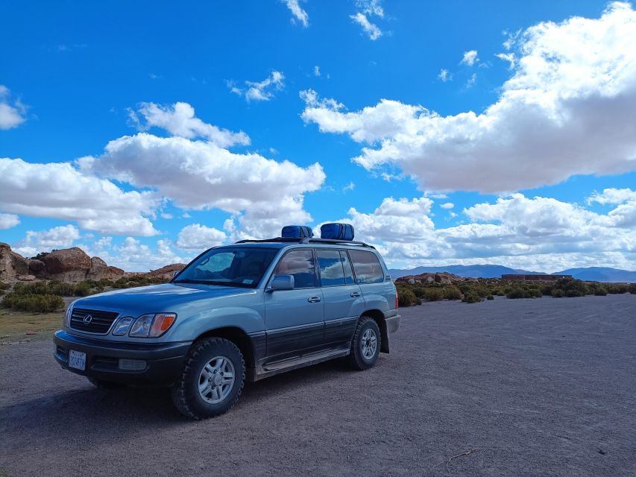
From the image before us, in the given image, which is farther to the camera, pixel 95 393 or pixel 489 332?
pixel 489 332

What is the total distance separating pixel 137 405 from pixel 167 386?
96 centimetres

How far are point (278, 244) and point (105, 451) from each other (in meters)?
3.07

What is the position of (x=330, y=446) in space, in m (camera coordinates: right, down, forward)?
(0.11, 1.79, 4.02)

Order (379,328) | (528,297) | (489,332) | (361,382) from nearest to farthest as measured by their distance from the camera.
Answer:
1. (361,382)
2. (379,328)
3. (489,332)
4. (528,297)

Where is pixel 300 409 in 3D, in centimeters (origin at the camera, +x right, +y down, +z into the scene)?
(-19, 185, 507)

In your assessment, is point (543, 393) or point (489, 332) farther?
point (489, 332)

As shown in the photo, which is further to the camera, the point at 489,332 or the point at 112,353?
the point at 489,332

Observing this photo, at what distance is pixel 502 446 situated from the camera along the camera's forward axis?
13.4 feet

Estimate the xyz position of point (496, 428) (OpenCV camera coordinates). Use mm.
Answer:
(1728, 1833, 4527)

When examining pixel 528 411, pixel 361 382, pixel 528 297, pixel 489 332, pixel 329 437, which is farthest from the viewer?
pixel 528 297

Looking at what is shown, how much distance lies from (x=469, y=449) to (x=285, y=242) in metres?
3.41

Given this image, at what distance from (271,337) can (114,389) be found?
6.69 ft

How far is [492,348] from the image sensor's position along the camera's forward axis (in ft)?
30.4

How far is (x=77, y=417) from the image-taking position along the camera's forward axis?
4.80 m

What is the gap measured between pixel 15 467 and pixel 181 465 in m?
1.26

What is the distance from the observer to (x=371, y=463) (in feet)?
12.1

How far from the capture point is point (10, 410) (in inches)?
198

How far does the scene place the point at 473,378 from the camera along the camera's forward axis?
6.57 meters

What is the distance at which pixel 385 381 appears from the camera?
6.38m

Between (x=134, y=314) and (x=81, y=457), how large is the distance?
127 cm

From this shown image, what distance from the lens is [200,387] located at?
185 inches

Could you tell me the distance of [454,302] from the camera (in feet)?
79.1
